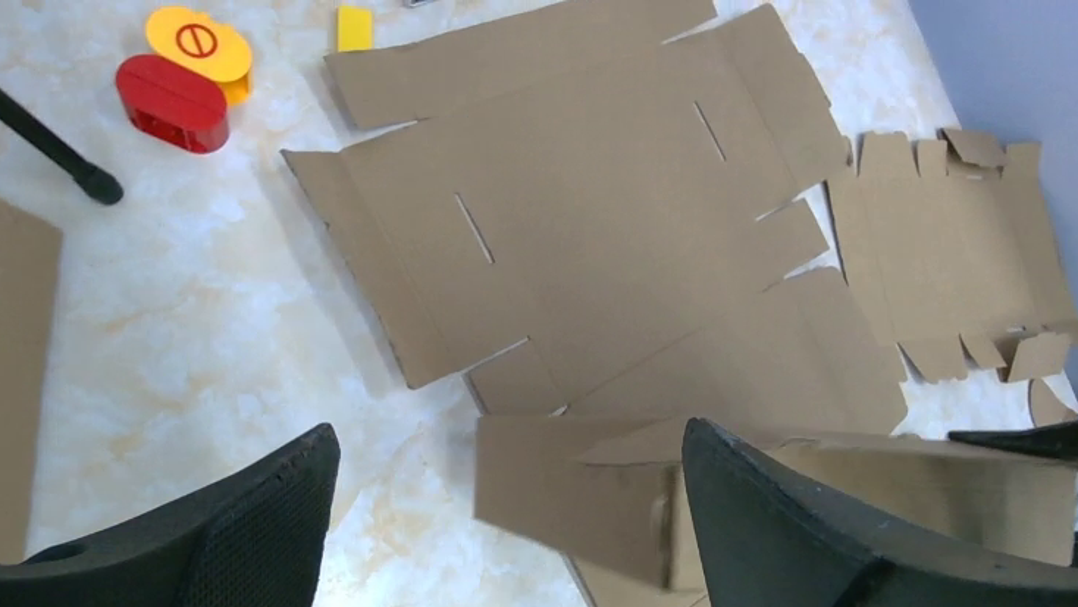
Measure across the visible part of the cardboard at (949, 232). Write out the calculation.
True size ≈ 25.3 cm
Opposite edges: (919, 140), (994, 368)
Size in pixels = √((994 - 919)² + (368 - 140)²) = 240 px
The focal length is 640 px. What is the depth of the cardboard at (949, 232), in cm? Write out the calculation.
Distance = focal length · true size / size in pixels = 640 · 25.3 / 240 = 67.5 cm
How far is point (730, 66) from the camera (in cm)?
59.6
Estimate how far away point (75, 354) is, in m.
0.371
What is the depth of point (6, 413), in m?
0.331
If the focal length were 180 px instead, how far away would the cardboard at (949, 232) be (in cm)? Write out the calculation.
Distance = focal length · true size / size in pixels = 180 · 25.3 / 240 = 19.0 cm
